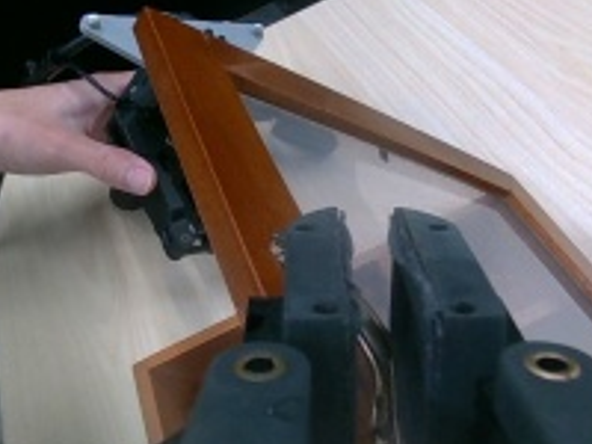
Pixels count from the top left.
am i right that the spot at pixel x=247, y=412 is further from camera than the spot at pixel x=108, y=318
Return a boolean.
false
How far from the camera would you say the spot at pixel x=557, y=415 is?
approximately 61 millimetres
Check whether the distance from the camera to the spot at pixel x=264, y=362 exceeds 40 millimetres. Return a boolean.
true
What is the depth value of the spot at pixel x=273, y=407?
approximately 64 millimetres
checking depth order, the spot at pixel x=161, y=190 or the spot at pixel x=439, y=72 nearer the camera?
the spot at pixel x=161, y=190
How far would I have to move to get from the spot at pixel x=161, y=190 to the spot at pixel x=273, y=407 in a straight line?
approximately 293 millimetres
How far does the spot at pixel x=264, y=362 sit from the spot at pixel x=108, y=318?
approximately 345 millimetres
